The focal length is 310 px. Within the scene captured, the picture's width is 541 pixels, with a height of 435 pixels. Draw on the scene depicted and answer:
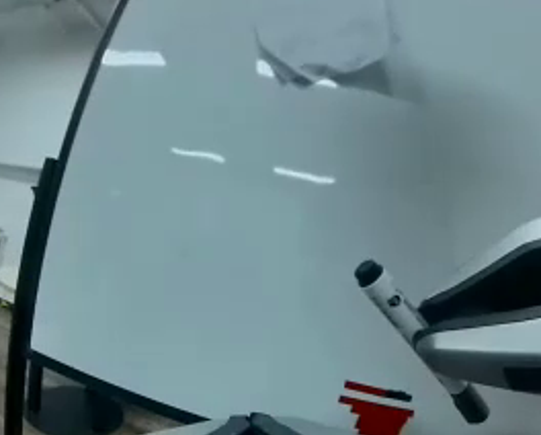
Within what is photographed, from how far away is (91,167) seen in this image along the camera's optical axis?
16.98 inches

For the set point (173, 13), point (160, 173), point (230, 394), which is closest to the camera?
point (230, 394)

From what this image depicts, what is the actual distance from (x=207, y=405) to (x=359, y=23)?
22.70 inches

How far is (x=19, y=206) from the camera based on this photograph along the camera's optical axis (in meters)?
2.512

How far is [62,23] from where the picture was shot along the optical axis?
2.803 m

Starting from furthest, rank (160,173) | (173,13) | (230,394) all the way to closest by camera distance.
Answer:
(173,13) → (160,173) → (230,394)

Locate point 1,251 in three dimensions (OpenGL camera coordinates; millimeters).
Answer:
(-2713, -262, -2460)

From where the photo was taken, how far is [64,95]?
264.6 centimetres

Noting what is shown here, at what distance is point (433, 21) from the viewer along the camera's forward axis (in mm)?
444

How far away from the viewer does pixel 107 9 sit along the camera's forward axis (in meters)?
2.717

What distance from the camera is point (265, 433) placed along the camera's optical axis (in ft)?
0.278

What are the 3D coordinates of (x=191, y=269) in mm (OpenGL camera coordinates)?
(-104, -68, -396)

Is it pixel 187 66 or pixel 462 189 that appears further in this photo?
pixel 187 66

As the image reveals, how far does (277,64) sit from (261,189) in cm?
18.9

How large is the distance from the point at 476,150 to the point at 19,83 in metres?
4.090

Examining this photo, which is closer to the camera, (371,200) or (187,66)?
(371,200)

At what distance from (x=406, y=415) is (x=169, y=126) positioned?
0.521m

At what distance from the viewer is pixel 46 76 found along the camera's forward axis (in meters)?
2.708

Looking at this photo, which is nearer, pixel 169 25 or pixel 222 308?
pixel 222 308

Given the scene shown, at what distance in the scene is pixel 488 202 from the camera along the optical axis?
391 mm

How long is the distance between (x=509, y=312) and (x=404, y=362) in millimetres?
282

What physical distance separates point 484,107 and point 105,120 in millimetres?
572

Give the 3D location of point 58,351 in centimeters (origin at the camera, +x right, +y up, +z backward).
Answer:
(-32.8, -20.2, -38.5)
